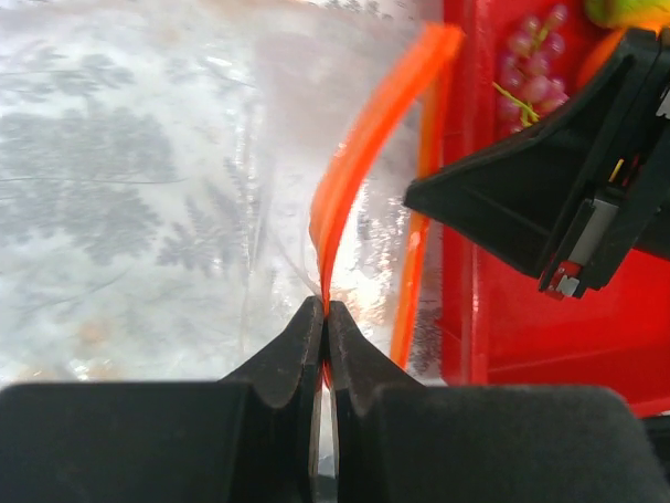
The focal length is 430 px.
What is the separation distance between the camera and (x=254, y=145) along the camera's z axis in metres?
0.302

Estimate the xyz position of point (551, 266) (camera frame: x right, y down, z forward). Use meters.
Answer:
(0.091, 0.007, 0.182)

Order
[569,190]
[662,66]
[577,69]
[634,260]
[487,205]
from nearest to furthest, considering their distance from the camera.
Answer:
1. [662,66]
2. [569,190]
3. [487,205]
4. [577,69]
5. [634,260]

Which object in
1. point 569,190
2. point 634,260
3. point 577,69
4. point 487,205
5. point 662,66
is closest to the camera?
point 662,66

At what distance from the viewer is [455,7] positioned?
0.292 m

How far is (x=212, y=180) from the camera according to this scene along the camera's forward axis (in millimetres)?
300

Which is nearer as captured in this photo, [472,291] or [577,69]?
[472,291]

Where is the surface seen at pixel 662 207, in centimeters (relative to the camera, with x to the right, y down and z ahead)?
(11.8, -1.6, 15.6)

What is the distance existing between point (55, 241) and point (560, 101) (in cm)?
35.4

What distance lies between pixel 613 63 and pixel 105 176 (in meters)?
0.281

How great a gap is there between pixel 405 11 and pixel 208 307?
25.7 centimetres

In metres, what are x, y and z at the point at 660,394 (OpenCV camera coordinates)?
(0.261, 0.114, 0.345)

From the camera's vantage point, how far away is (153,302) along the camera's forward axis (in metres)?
0.304

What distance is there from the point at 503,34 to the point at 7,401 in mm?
375

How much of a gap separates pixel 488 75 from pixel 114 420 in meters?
0.271

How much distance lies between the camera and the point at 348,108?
31.4 cm

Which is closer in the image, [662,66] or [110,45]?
[662,66]

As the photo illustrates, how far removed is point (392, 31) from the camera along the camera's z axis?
0.312 metres

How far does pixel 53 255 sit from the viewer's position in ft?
0.929

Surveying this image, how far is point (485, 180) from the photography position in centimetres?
20.3

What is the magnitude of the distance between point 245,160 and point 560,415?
0.960 feet

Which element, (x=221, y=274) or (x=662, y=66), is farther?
(x=221, y=274)

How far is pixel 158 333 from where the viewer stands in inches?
12.14
